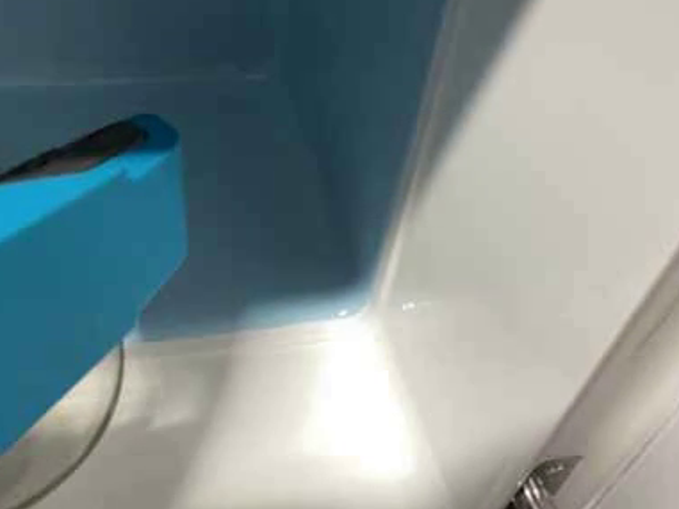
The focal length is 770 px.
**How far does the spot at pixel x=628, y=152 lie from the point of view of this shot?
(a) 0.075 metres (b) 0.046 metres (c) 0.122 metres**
(c)

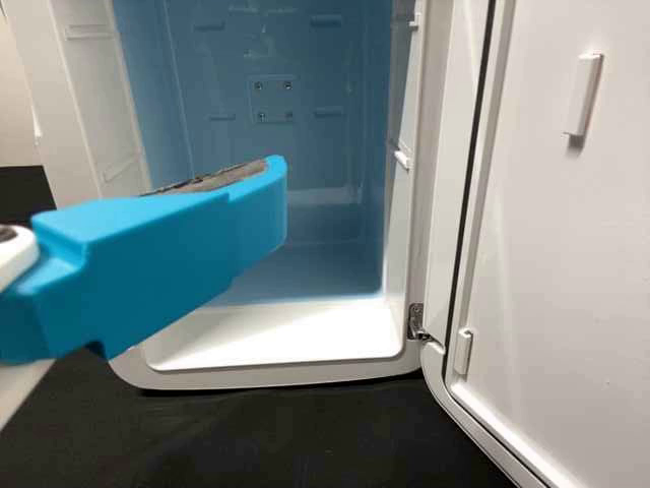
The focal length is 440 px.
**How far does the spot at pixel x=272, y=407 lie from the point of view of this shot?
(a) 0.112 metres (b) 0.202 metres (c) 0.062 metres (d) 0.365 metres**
(d)

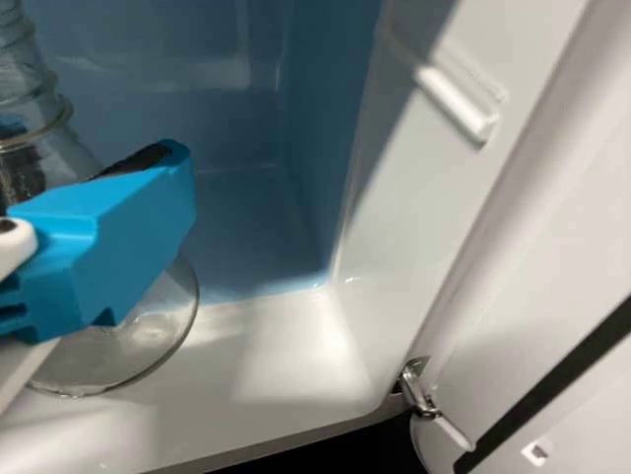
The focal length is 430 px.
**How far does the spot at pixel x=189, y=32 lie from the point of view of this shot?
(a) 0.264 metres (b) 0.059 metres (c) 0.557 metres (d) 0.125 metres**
(a)

